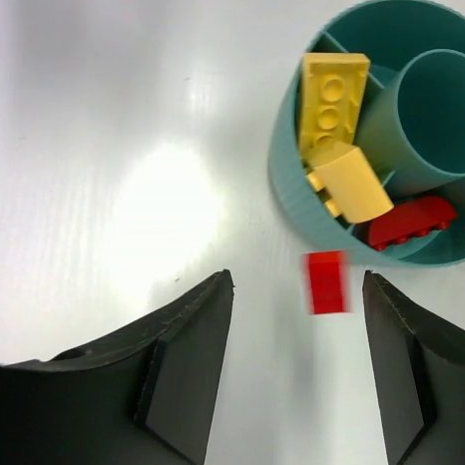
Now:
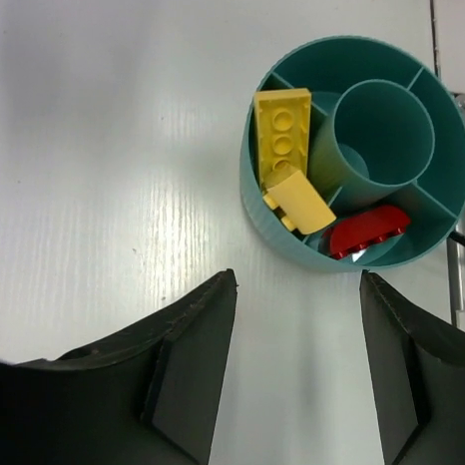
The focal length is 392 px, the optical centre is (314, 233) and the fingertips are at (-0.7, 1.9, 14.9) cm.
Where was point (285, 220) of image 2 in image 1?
[330, 204]
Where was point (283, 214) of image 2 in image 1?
[328, 197]
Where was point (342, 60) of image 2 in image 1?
[402, 26]
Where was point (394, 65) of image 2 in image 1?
[462, 36]
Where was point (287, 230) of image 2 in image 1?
[330, 215]
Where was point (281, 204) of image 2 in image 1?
[328, 185]
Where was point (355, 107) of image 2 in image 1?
[419, 80]
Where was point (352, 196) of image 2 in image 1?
[404, 182]
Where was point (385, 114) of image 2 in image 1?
[448, 92]
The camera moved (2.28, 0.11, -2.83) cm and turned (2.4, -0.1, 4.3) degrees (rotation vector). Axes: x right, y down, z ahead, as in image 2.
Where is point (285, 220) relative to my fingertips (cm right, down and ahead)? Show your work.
In image 1: (330, 204)
Lens distortion: small
Corrected for the turn = (330, 204) rotated by (-2.4, 0.1, -4.3) degrees = (329, 219)
Shift in x = 329 − 285 = 44 px
Pixels from centre = 329 − 314 = 15 px
Depth = (focal length × move right − pixels from centre × move ahead) ÷ shift = (392 × 2.28 − 15 × (-2.83)) ÷ 44 = (893.76 − (-42.45)) ÷ 44 = 936.21 ÷ 44 = 21.3 cm
Right of the camera = (x − centre x) × depth ÷ focal length = (285 − 314) × 21.3 ÷ 392 = -1.6 cm
Down from the camera = (y − centre y) × depth ÷ focal length = (220 − 233) × 21.3 ÷ 392 = -0.7 cm
From the fingertips = (right, down, depth) − fingertips = (-1.6, -0.7, 21.3) − (-0.7, 1.9, 14.9) = (-0.9, -2.6, 6.4) cm
Between the fingers? no
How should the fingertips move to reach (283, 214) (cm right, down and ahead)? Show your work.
In image 1: (328, 197)
Lens distortion: small
Corrected for the turn = (328, 197) rotated by (-2.4, 0.1, -4.3) degrees = (327, 213)
Shift in x = 327 − 283 = 44 px
Pixels from centre = 327 − 314 = 13 px
Depth = (focal length × move right − pixels from centre × move ahead) ÷ shift = (392 × 2.28 − 13 × (-2.83)) ÷ 44 = (893.76 − (-36.79)) ÷ 44 = 930.55 ÷ 44 = 21.1 cm
Right of the camera = (x − centre x) × depth ÷ focal length = (283 − 314) × 21.1 ÷ 392 = -1.7 cm
Down from the camera = (y − centre y) × depth ÷ focal length = (214 − 233) × 21.1 ÷ 392 = -1.0 cm
From the fingertips = (right, down, depth) − fingertips = (-1.7, -1.0, 21.1) − (-0.7, 1.9, 14.9) = (-1.0, -2.9, 6.2) cm
Between the fingers? no
